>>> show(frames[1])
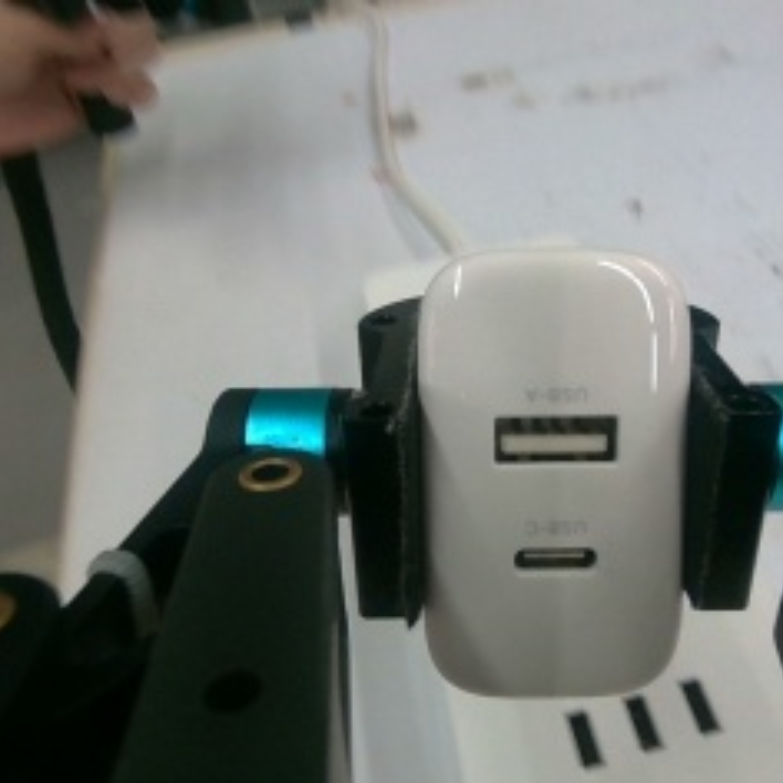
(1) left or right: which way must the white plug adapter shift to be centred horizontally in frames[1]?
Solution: left
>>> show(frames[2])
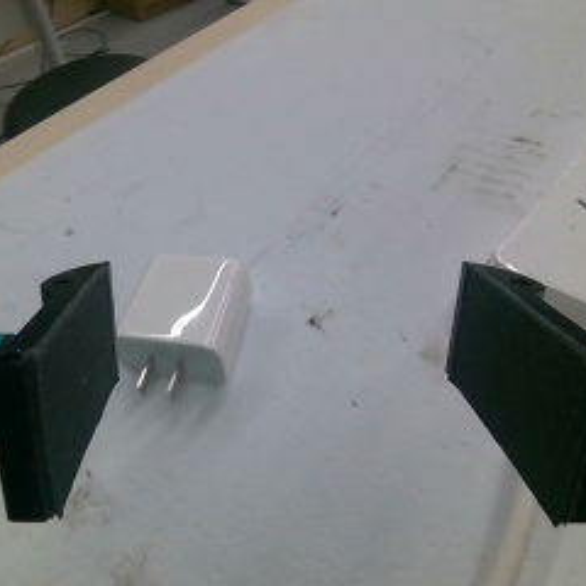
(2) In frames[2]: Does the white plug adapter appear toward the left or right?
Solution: left
